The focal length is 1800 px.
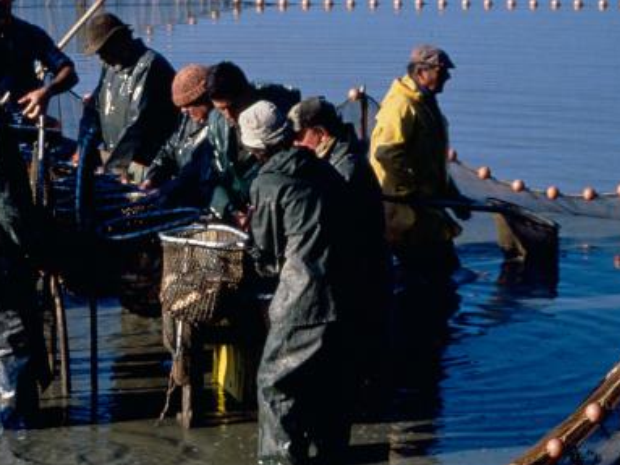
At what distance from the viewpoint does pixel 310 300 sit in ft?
28.1

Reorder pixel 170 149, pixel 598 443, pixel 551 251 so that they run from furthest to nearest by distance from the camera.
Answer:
1. pixel 551 251
2. pixel 170 149
3. pixel 598 443

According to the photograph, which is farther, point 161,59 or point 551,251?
point 551,251

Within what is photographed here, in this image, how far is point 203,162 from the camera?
996 centimetres

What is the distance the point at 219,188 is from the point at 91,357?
1.16 metres

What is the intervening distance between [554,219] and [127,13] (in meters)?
14.1

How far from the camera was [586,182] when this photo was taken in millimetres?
15897

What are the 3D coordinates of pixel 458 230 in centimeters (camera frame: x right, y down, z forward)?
(101, -1, 1227)

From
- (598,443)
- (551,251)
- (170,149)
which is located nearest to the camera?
(598,443)

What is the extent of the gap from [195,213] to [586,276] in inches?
167

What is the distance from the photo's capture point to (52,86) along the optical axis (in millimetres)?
10136

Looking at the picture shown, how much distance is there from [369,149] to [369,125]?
1452mm

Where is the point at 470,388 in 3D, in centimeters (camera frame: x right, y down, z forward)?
(92, 89, 1034)

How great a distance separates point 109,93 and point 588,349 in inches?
133

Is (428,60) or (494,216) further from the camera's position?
(494,216)

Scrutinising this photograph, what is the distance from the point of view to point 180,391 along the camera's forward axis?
32.1 ft

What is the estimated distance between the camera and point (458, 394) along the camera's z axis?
10224mm

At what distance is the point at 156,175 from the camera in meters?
10.3

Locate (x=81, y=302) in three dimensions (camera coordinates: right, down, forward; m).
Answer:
(-1.53, 0.47, 12.04)

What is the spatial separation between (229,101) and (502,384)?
2342mm

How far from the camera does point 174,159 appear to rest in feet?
34.0

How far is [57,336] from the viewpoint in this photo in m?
10.9

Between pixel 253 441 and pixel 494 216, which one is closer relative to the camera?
pixel 253 441
